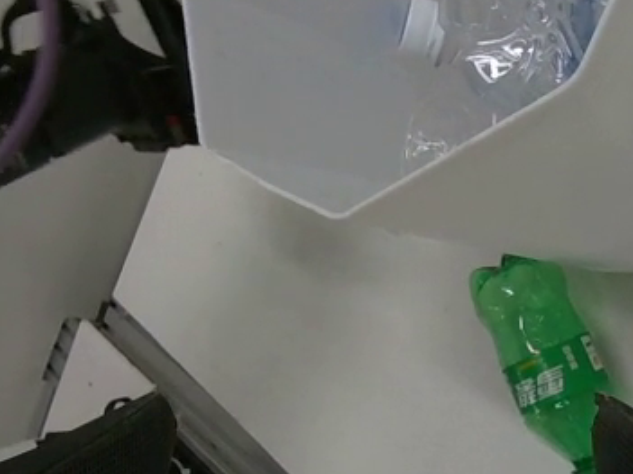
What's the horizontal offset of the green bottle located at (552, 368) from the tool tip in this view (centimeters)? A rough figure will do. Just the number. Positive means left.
-9
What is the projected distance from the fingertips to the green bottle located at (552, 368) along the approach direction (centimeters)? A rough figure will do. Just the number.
17
